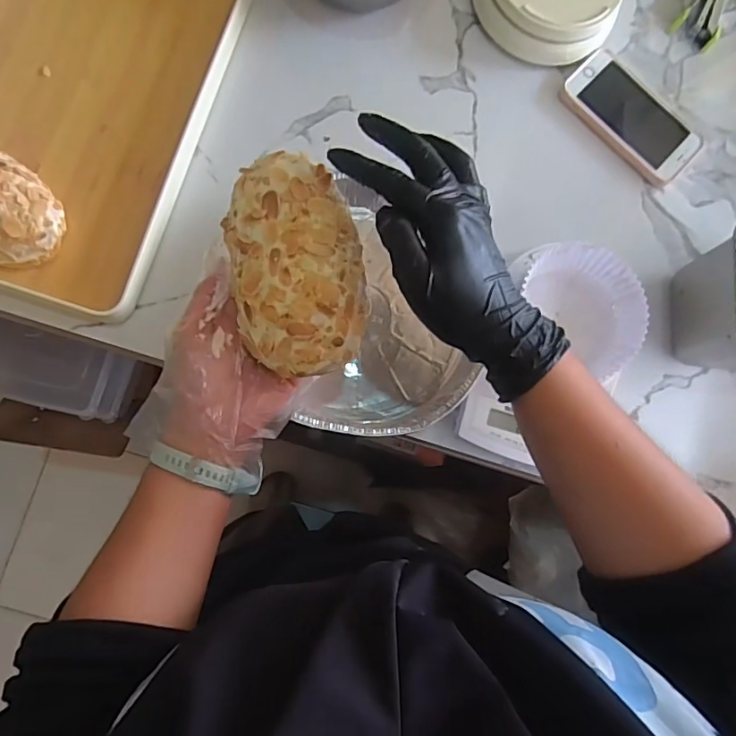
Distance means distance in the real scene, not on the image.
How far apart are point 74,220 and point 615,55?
52.8 centimetres

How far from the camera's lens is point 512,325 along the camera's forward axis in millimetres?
298

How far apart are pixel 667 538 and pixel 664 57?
0.50m

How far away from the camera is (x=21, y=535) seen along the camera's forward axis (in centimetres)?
113.3

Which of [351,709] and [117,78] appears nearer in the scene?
[351,709]

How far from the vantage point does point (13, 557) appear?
1.12 meters

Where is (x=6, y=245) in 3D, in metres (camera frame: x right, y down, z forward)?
(-0.282, -0.094, 0.396)

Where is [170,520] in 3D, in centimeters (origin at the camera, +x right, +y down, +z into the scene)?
(-12.9, 9.9, 32.2)

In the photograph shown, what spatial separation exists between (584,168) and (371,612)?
473mm

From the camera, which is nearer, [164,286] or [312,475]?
[164,286]

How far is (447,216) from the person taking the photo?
0.30 metres

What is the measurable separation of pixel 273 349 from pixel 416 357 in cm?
17.0

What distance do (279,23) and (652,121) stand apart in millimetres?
366

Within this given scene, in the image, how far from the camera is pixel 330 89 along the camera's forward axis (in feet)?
1.63

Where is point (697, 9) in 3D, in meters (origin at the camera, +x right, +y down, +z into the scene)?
(0.325, -0.354, 0.563)

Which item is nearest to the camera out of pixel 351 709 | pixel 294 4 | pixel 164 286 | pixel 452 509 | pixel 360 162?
pixel 351 709

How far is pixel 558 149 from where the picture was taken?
0.52m

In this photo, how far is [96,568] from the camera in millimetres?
316

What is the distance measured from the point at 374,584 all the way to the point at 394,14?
0.53m

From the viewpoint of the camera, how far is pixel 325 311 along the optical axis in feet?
1.05

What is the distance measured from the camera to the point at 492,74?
52.2 centimetres

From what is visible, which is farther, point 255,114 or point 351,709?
point 255,114

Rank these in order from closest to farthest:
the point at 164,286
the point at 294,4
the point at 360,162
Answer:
the point at 360,162, the point at 164,286, the point at 294,4
